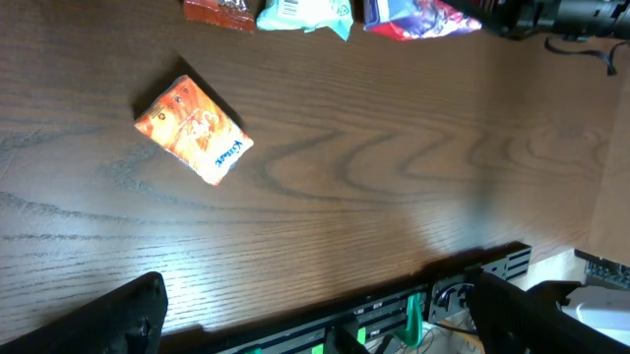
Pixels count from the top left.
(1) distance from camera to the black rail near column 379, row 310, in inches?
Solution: ~16.4 inches.
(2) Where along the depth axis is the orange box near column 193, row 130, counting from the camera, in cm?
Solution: ~23.7 centimetres.
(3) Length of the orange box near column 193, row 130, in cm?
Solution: ~7.2 centimetres.
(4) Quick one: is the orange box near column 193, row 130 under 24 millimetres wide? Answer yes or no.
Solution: No.
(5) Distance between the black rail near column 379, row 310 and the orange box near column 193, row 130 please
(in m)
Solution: ~0.325 metres.
